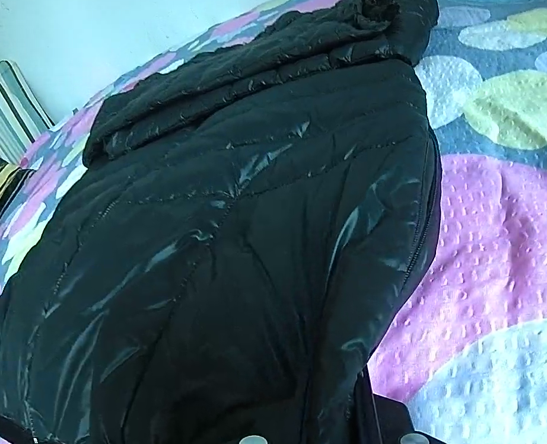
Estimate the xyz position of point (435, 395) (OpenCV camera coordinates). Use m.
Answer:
(0.052, 0.055, 0.100)

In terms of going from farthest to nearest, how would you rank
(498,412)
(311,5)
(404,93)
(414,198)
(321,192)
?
(311,5), (404,93), (321,192), (414,198), (498,412)

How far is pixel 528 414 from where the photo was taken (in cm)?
7.8

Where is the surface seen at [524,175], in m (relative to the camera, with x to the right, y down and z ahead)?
(0.117, -0.027, 0.144)

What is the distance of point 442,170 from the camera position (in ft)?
0.560

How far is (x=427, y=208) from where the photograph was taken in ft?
0.454

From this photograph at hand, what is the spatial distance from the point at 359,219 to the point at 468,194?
61 millimetres

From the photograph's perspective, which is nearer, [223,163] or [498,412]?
[498,412]

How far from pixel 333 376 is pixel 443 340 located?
0.047 m

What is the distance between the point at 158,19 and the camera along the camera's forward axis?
0.843 metres

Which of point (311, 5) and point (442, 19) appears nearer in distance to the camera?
point (442, 19)

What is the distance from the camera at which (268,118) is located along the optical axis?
9.29 inches

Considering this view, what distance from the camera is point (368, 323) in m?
0.104

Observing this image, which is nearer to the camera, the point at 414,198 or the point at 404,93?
the point at 414,198

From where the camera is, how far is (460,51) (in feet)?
0.857

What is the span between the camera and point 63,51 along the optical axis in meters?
0.949

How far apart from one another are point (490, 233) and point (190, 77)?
0.319 meters

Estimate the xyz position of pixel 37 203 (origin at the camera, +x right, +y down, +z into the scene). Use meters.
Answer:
(-0.439, -0.053, 0.573)

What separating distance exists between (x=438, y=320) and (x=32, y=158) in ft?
4.043

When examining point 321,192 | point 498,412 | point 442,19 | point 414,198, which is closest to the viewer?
point 498,412

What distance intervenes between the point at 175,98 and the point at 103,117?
0.529 feet

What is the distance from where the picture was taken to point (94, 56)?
37.69 inches

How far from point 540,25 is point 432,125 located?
21.7cm
